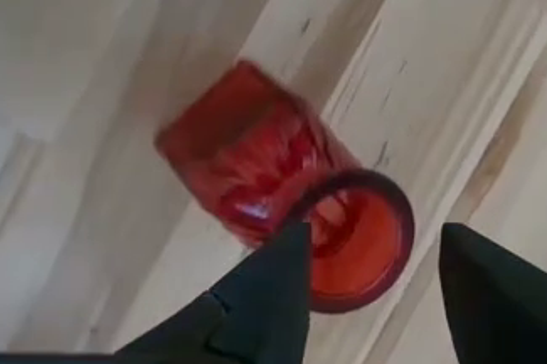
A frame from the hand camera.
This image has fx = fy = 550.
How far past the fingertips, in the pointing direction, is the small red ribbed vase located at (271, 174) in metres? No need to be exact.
0.04 m
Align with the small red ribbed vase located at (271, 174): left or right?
Left
